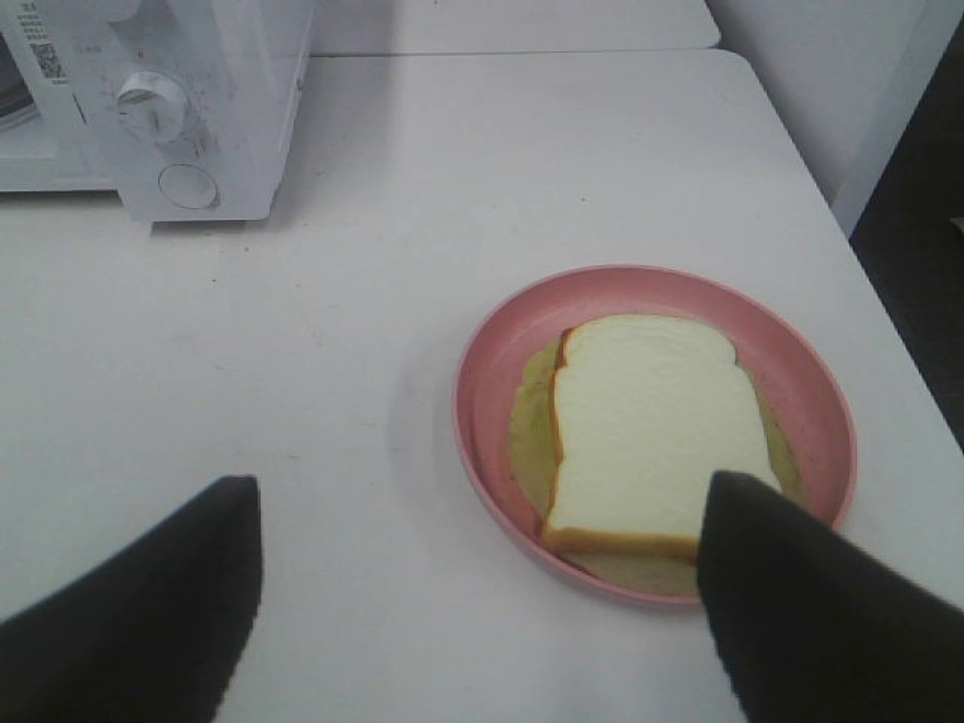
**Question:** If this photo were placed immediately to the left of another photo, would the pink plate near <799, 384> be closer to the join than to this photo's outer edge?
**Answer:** yes

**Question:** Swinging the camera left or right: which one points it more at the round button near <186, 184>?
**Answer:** left

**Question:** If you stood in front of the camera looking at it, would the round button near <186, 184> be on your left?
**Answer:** no

